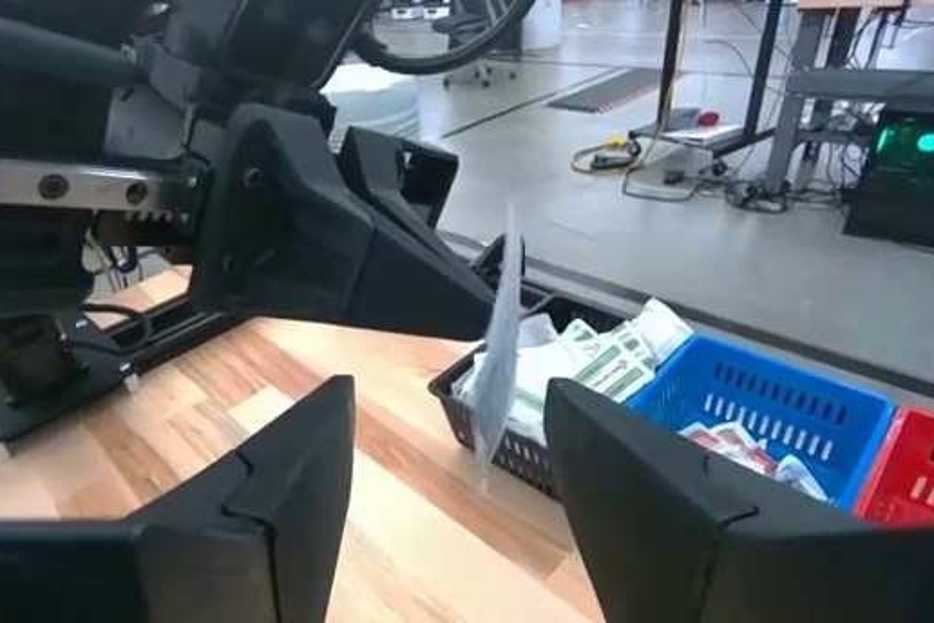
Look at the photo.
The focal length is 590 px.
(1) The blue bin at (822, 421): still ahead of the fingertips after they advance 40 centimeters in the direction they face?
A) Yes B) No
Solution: B)
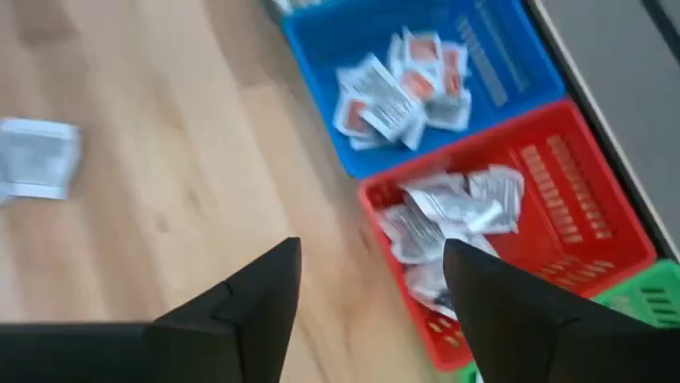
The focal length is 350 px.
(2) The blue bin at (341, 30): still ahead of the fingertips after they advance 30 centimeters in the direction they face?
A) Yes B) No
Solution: B)
